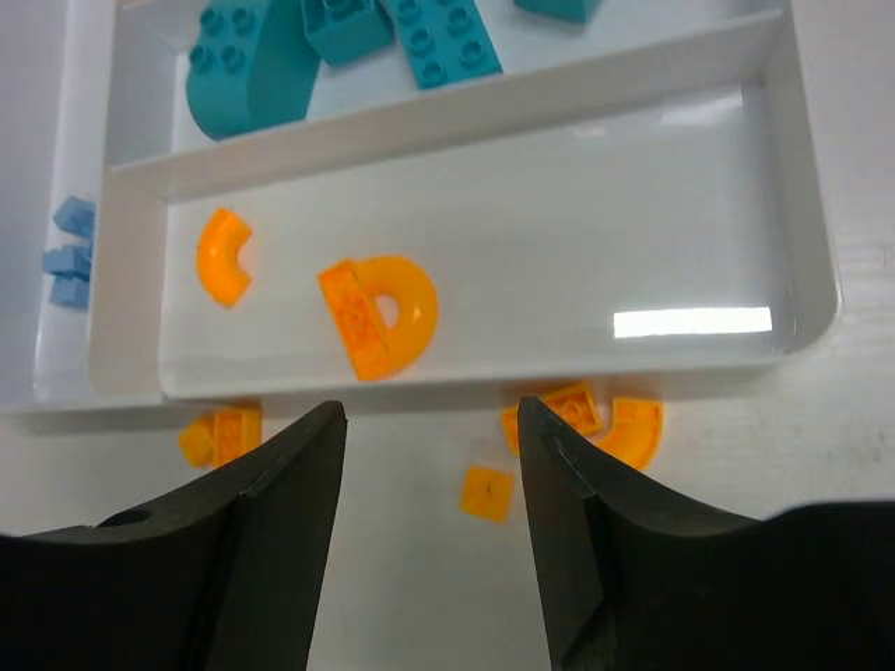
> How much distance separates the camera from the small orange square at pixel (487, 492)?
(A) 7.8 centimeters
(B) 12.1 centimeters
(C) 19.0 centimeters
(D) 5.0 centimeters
(C)
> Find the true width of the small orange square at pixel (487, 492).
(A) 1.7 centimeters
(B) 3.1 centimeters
(A)
